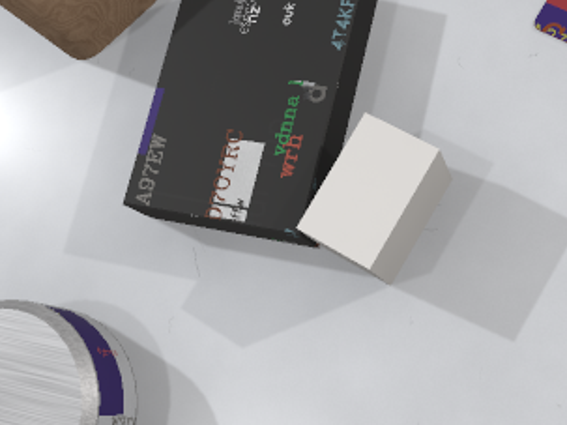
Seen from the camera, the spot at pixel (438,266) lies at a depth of 0.279 meters.
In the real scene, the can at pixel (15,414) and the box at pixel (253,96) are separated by 0.148 meters, point to point.
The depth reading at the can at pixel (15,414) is 0.284 meters.
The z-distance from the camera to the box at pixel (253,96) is 0.297 meters.
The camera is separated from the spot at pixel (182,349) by 0.307 meters.
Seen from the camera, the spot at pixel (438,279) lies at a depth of 0.278 meters.
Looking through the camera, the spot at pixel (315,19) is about 0.297 meters away.
